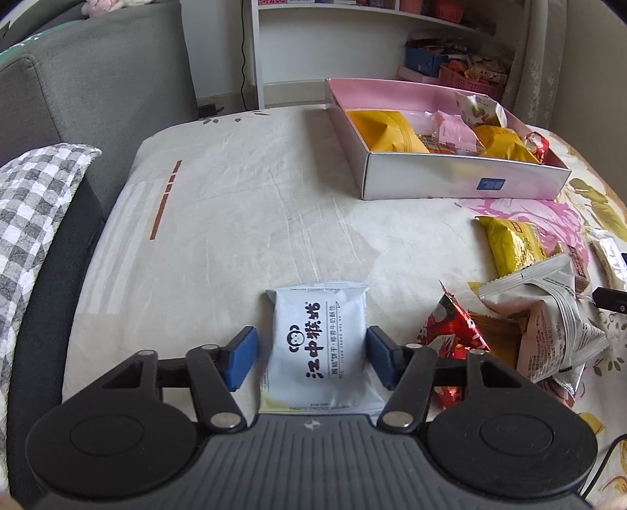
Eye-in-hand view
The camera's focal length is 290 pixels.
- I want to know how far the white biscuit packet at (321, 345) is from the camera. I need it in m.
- 0.146 m
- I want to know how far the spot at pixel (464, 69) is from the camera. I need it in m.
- 0.737 m
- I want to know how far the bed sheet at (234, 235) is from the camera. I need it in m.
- 0.209 m
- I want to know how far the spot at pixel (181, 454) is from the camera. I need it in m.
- 0.046 m
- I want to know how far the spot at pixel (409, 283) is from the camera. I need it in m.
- 0.186 m
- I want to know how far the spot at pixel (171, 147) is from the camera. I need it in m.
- 0.291 m
